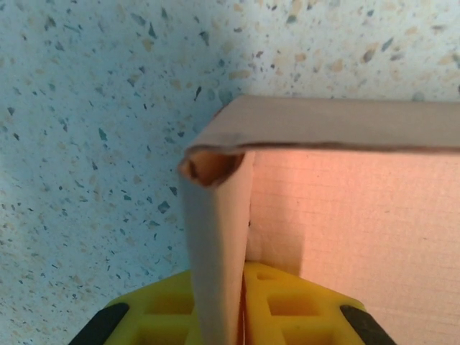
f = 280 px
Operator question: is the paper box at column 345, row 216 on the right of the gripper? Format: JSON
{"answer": true}
